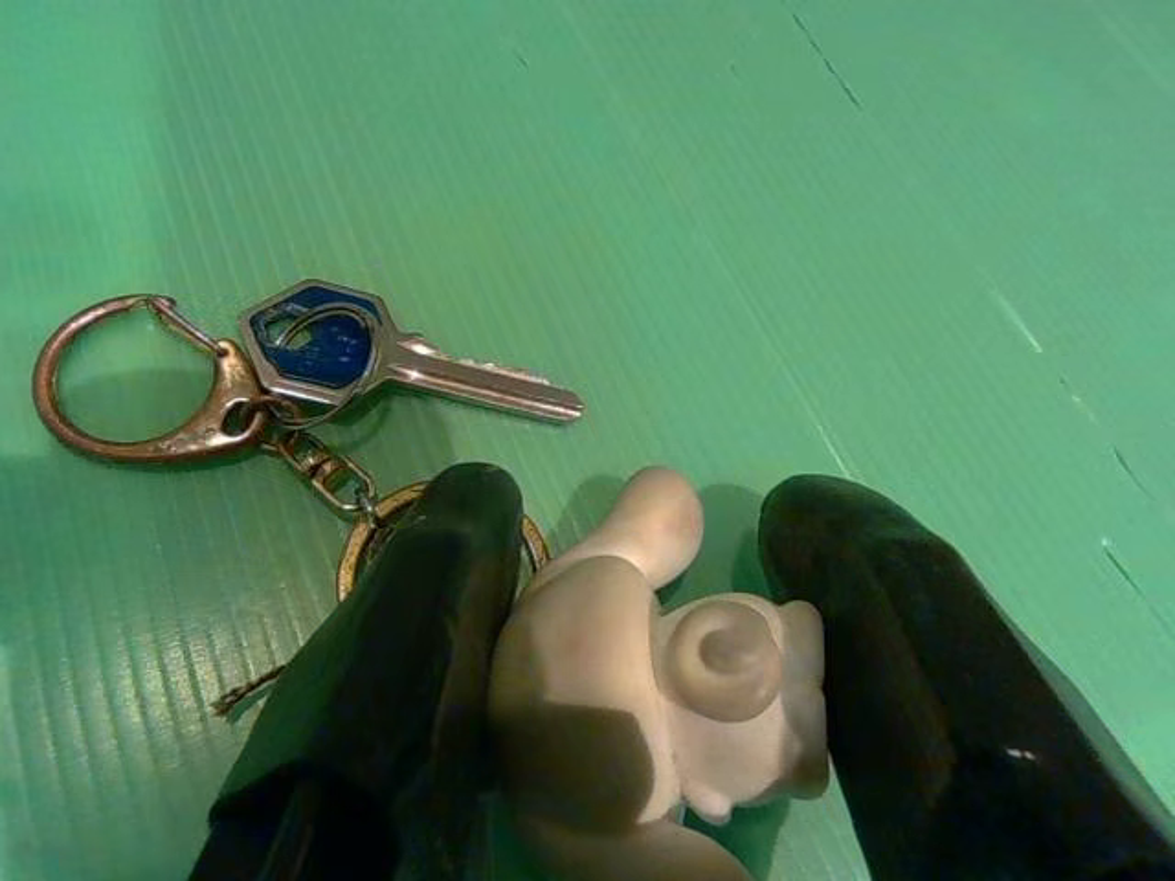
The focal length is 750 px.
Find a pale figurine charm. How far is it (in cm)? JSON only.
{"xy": [643, 687], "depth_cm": 7.6}
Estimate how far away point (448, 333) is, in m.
0.12
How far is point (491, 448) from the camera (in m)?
0.12
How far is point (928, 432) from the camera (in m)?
0.13
